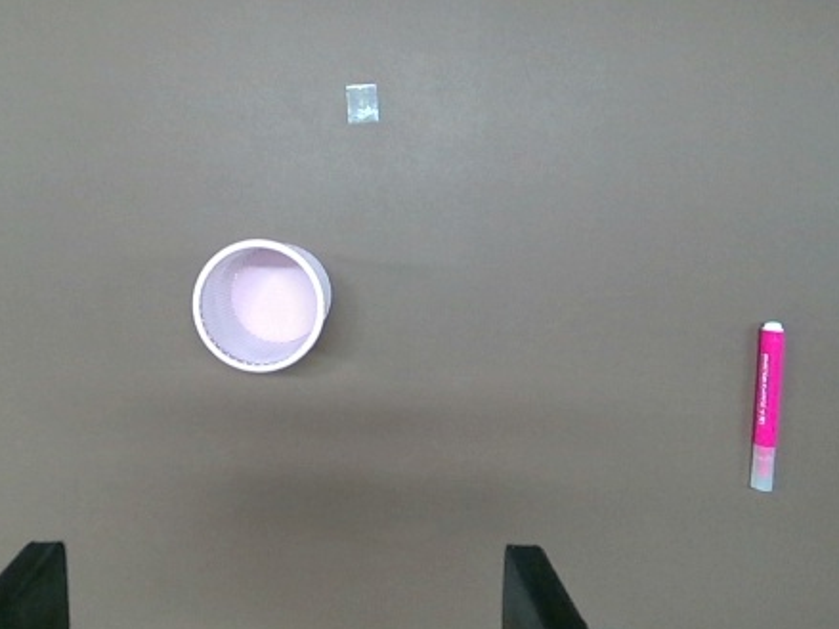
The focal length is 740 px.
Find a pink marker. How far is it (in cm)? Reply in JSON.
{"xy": [773, 339], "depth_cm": 56.1}
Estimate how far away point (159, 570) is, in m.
0.62
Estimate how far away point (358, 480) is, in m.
0.60
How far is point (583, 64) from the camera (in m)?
0.55
